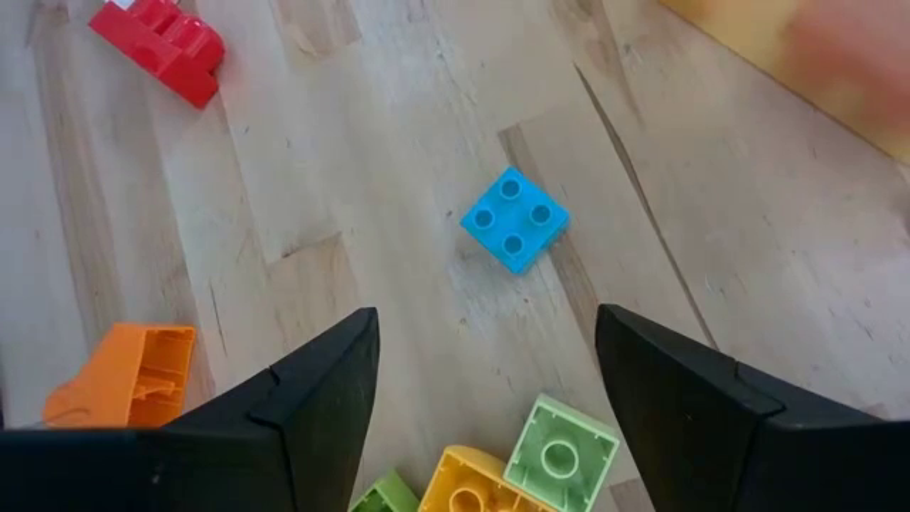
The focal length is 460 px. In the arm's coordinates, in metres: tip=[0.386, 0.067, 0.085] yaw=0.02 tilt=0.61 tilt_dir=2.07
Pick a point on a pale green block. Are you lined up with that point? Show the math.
Pale green block: at (565, 454)
Spot straight below the gripper: (545, 333)
Offset right in the image ≈ 0.008 m
Offset up in the image ≈ -0.043 m
Image right, in the arm's axes = (cos(yaw), sin(yaw)) = (cos(0.02), sin(0.02)) = (1.000, 0.020)
Image up, in the arm's axes = (-sin(yaw), cos(yaw)) = (-0.020, 1.000)
Move = offset right × image right + offset up × image up = 0.008 × (1.000, 0.020) + (-0.043) × (-0.020, 1.000) = (0.009, -0.043) m
Goal = tip + move = (0.386, 0.067) + (0.009, -0.043) = (0.395, 0.024) m
Distance to move = √(0.009² + (-0.043)²) = 0.044 m
Lined up (within 0.02 m)? 0.044 ≥ 0.02, so no
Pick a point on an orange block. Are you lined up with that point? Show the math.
Orange block: at (130, 376)
Spot straight below the gripper: (545, 333)
Offset right in the image ≈ -0.181 m
Offset up in the image ≈ -0.019 m
Image right, in the arm's axes = (cos(yaw), sin(yaw)) = (cos(0.02), sin(0.02)) = (1.000, 0.020)
Image up, in the arm's axes = (-sin(yaw), cos(yaw)) = (-0.020, 1.000)
Move = offset right × image right + offset up × image up = -0.181 × (1.000, 0.020) + (-0.019) × (-0.020, 1.000) = (-0.181, -0.023) m
Goal = tip + move = (0.386, 0.067) + (-0.181, -0.023) = (0.205, 0.044) m
Distance to move = √((-0.181)² + (-0.023)²) = 0.182 m
Lined up (within 0.02 m)? 0.182 ≥ 0.02, so no
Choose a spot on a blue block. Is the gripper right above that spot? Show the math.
Blue block: at (512, 219)
Spot straight below the gripper: (545, 333)
Offset right in the image ≈ -0.008 m
Offset up in the image ≈ 0.045 m
Image right, in the arm's axes = (cos(yaw), sin(yaw)) = (cos(0.02), sin(0.02)) = (1.000, 0.020)
Image up, in the arm's axes = (-sin(yaw), cos(yaw)) = (-0.020, 1.000)
Move = offset right × image right + offset up × image up = -0.008 × (1.000, 0.020) + 0.045 × (-0.020, 1.000) = (-0.009, 0.045) m
Goal = tip + move = (0.386, 0.067) + (-0.009, 0.045) = (0.377, 0.112) m
Distance to move = √((-0.009)² + 0.045²) = 0.046 m
Lined up (within 0.02 m)? 0.046 ≥ 0.02, so no
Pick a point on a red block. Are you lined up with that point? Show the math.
Red block: at (161, 50)
Spot straight below the gripper: (545, 333)
Offset right in the image ≈ -0.183 m
Offset up in the image ≈ 0.143 m
Image right, in the arm's axes = (cos(yaw), sin(yaw)) = (cos(0.02), sin(0.02)) = (1.000, 0.020)
Image up, in the arm's axes = (-sin(yaw), cos(yaw)) = (-0.020, 1.000)
Move = offset right × image right + offset up × image up = -0.183 × (1.000, 0.020) + 0.143 × (-0.020, 1.000) = (-0.186, 0.139) m
Goal = tip + move = (0.386, 0.067) + (-0.186, 0.139) = (0.200, 0.206) m
Distance to move = √((-0.186)² + 0.139²) = 0.232 m
Lined up (within 0.02 m)? 0.232 ≥ 0.02, so no
